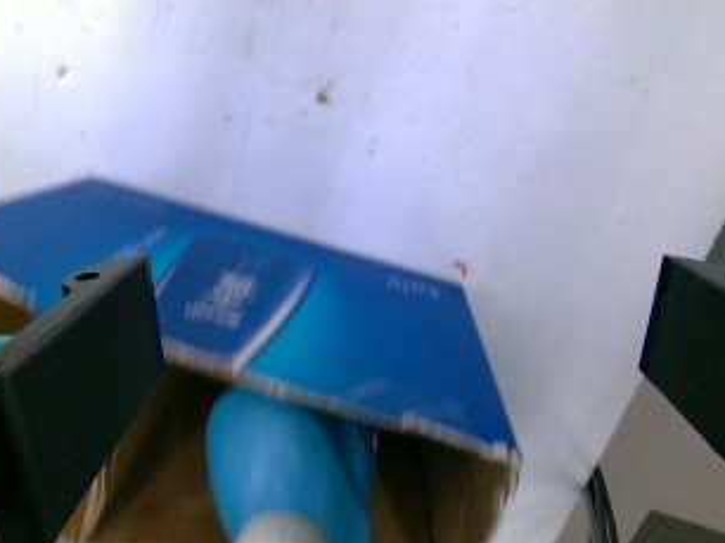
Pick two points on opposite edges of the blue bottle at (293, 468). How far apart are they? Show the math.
True span ≈ 6.5 cm
Opposite edges: (209, 468), (373, 468)
Span in the image = 373 − 209 = 164 px
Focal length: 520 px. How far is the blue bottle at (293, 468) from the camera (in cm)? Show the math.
Distance from the camera = focal length × true span / span in the image = 520 × 6.5 / 164 = 20.6 cm
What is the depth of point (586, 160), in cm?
30.0
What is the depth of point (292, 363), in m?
0.19
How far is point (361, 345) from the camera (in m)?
0.22
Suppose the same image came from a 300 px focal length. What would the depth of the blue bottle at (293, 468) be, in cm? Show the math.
Distance from the camera = focal length × true span / span in the image = 300 × 6.5 / 164 = 11.9 cm
